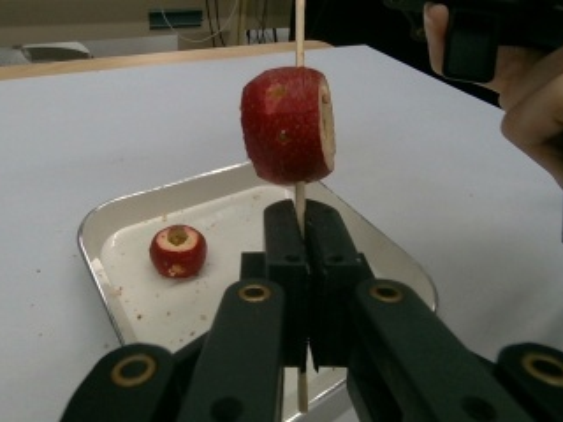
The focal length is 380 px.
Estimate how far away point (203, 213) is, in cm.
24.3
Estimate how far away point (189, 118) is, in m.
0.343
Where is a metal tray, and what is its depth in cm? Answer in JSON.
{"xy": [94, 238], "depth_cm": 20.6}
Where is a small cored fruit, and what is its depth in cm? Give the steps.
Location: (178, 248)
Endpoints: (150, 252), (204, 252)
Apparent size = 204 - 150 = 54 px
Physical size ≈ 2.7 cm
Distance from the camera = focal length * physical size / apparent size = 380 * 2.7 / 54 = 19.0 cm
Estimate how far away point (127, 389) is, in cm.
5.1
